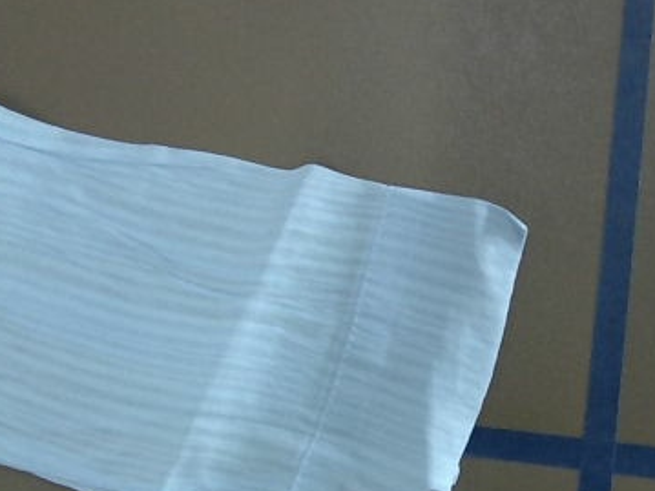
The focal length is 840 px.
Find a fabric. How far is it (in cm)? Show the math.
Position in the image: (174, 333)
Opposite edges: (66, 484), (160, 146)
Apparent size = √((160 − 66)² + (484 − 146)²) = 351 px
Real size ≈ 12.0 cm
Depth = focal length × real size ÷ apparent size = 840 × 12.0 ÷ 351 = 28.7 cm
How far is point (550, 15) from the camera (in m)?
0.287
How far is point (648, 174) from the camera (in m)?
0.276
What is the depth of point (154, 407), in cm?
28.0
